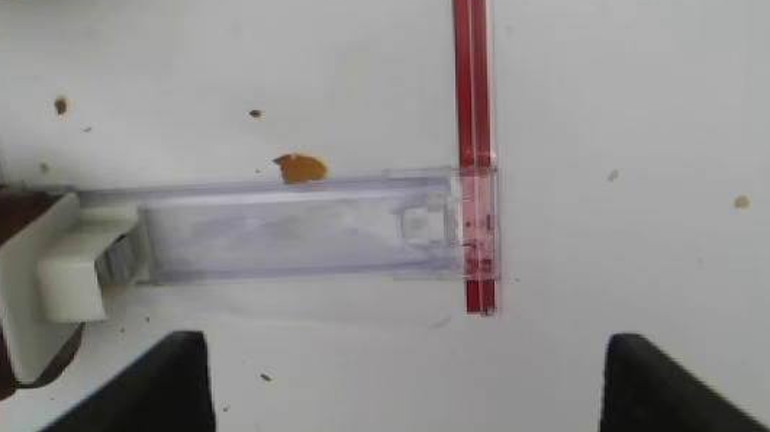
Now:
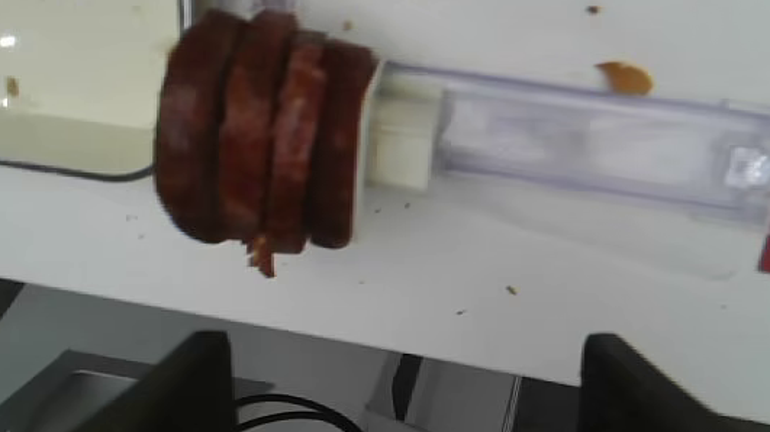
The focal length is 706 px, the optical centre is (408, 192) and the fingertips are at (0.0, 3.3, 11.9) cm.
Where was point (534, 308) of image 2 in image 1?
[291, 390]
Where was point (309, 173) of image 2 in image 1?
out of view
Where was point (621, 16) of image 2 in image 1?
[279, 115]
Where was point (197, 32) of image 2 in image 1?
out of view
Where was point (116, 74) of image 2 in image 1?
out of view
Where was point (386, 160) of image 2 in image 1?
[57, 296]
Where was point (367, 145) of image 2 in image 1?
[15, 291]
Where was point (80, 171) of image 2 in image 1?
out of view
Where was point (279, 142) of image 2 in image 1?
out of view
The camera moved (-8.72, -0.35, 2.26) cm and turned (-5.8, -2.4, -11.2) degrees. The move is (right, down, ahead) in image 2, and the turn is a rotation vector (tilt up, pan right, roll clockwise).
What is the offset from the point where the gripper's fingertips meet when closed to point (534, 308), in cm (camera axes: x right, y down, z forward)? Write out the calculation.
Same point in image 1: (291, 390)
Lens distortion: small
Without the rotation = (291, 390) rotated by (5.8, 2.4, 11.2) degrees = (295, 291)
Disparity in x = 295 - 534 = -239 px
Pixels from centre = 295 - 408 = -113 px
Depth = (focal length · move right - pixels from centre · move ahead) / disparity = (706 · (-8.72) - (-113) · 2.26) / (-239) = (-6156.32 - (-255.38)) / (-239) = -5900.94 / (-239) = 24.7 cm
Right of the camera = (x - centre x) · depth / focal length = (534 - 408) · 24.7 / 706 = 4.4 cm
Down from the camera = (y - centre y) · depth / focal length = (308 - 192) · 24.7 / 706 = 4.1 cm
Offset = (right, down, depth) - fingertips = (4.4, 4.1, 24.7) - (0.0, 3.3, 11.9) = (4.4, 0.8, 12.8) cm
Between the fingers? no
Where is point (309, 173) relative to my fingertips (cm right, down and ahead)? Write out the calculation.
Same point in image 1: out of view, so can't triangulate
Depth ≈ 17.0 cm
Right of the camera = (x - centre x) · depth / focal length = (309 - 408) · 17.0 / 706 = -2.4 cm
Down from the camera = (y - centre y) · depth / focal length = (173 - 192) · 17.0 / 706 = -0.5 cm
Offset = (right, down, depth) - fingertips = (-2.4, -0.5, 17.0) - (0.0, 3.3, 11.9) = (-2.4, -3.8, 5.1) cm
Between the fingers? no
